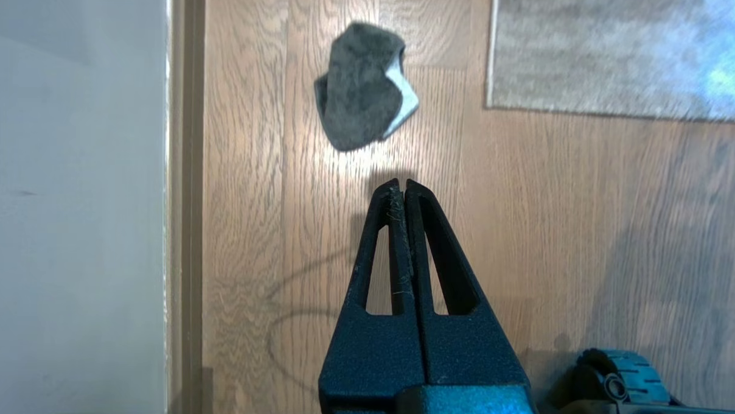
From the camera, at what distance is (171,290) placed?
525mm

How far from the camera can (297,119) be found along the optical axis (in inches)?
22.45

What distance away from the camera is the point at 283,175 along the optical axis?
22.79 inches

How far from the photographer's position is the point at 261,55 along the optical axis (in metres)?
0.561

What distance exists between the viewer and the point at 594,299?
0.594 m

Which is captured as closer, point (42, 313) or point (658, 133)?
point (42, 313)

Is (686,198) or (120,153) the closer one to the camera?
(120,153)

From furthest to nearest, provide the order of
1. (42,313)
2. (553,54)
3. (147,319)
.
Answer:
(553,54) → (147,319) → (42,313)

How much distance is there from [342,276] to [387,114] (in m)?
0.245

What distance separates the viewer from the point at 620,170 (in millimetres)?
575

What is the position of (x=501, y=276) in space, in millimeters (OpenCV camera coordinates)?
(200, 105, 593)

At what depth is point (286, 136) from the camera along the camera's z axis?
0.573 meters

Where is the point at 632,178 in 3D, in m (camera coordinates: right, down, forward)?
(0.384, -0.042, 0.576)

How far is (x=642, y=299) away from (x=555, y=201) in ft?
0.668

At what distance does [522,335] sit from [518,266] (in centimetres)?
10.8

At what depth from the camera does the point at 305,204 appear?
58.4 cm

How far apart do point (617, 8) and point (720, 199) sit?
0.313 metres

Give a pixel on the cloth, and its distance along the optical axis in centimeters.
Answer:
[361, 104], 53.6 centimeters
